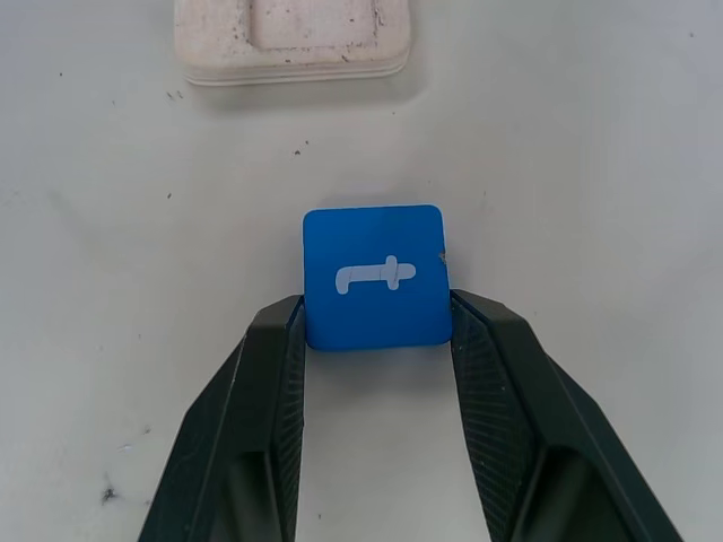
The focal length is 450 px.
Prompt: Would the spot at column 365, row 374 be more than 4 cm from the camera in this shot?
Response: Yes

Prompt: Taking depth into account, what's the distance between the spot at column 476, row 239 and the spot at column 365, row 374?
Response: Around 4.4 cm

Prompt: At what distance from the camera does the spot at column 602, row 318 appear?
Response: Around 10.8 cm

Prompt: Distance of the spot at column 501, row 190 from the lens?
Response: Around 11.5 cm

